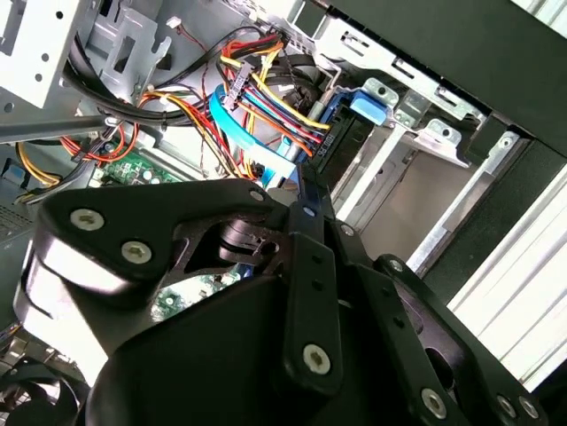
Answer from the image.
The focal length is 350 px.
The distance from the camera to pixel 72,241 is 6.6 cm.
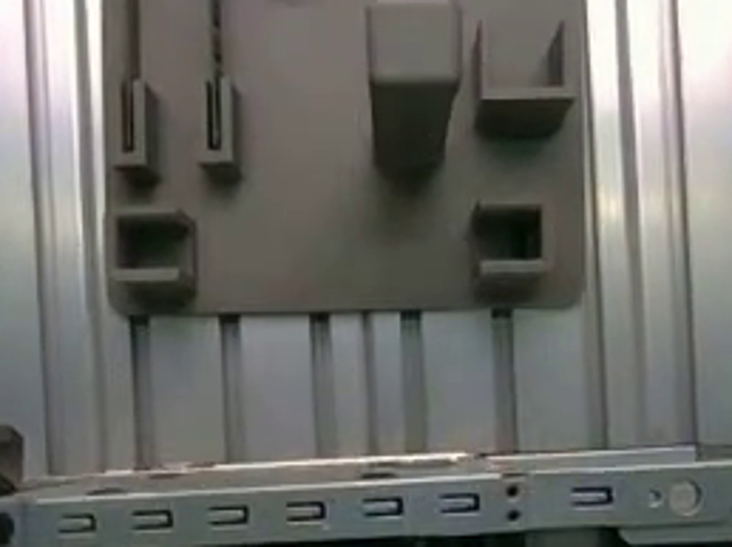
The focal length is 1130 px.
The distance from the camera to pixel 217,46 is 49.8 cm.
